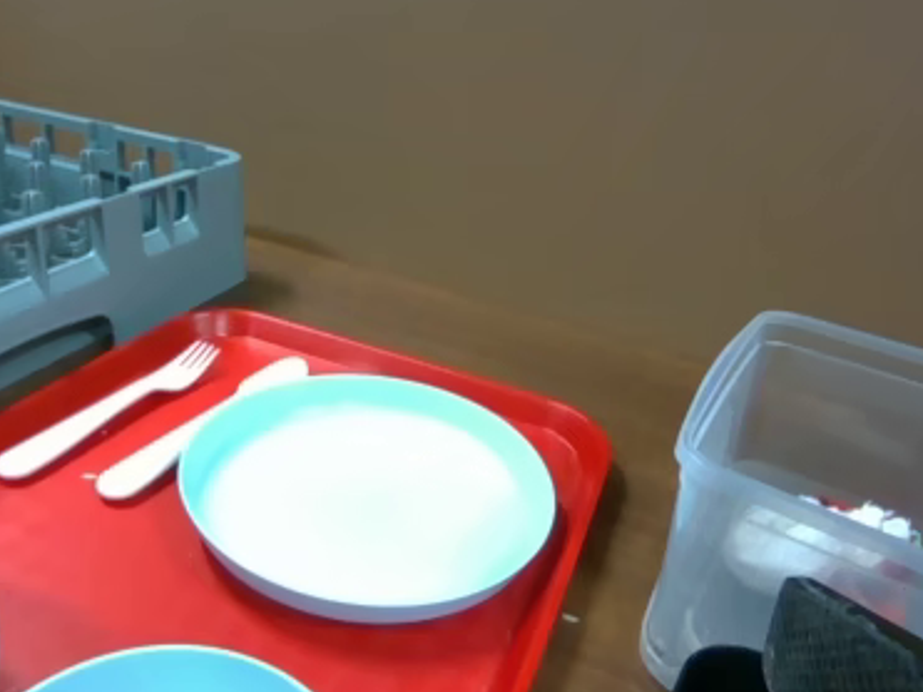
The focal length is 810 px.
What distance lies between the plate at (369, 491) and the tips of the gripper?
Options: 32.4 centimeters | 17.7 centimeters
32.4 centimeters
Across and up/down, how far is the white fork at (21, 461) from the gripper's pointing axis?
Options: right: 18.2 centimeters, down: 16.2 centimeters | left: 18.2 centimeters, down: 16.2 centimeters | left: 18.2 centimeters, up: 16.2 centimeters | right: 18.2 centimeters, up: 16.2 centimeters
left: 18.2 centimeters, down: 16.2 centimeters
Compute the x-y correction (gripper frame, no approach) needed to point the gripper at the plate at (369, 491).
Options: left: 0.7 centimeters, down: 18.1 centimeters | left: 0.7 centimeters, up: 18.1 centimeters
left: 0.7 centimeters, down: 18.1 centimeters
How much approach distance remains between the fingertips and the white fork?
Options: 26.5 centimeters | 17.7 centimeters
26.5 centimeters
